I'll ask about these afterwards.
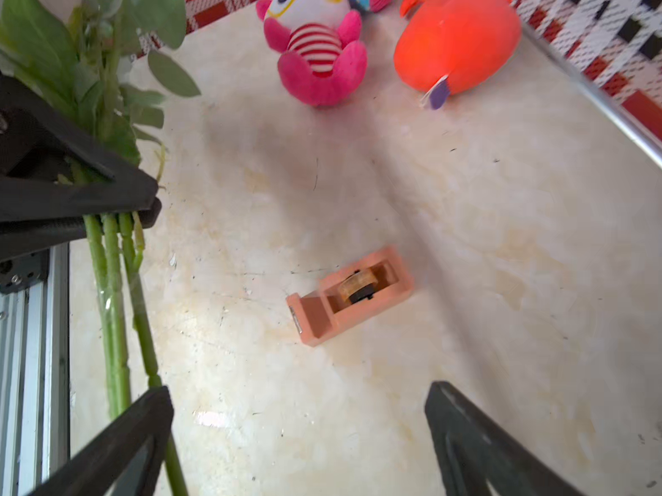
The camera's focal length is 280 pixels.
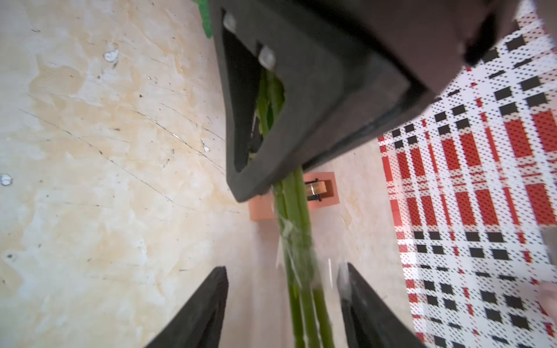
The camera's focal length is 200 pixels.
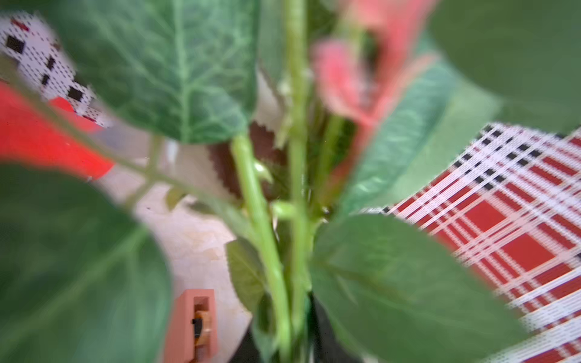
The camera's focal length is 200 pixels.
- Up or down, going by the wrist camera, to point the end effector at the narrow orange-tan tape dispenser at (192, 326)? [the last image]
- To aim directly at the narrow orange-tan tape dispenser at (192, 326), the end effector must shift, in its own camera frame, down.
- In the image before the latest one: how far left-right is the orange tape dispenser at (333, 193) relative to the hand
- The off-center distance of the orange tape dispenser at (333, 193) from the gripper centerline is 7.2 cm to the right.
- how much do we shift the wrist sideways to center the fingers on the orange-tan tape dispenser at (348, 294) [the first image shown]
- The side-to-side move that centers the gripper on the orange-tan tape dispenser at (348, 294) is 4.8 cm to the right.
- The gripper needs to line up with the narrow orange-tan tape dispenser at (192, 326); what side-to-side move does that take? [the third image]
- The side offset from the fingertips to the narrow orange-tan tape dispenser at (192, 326) works out to 12.9 cm to the left.
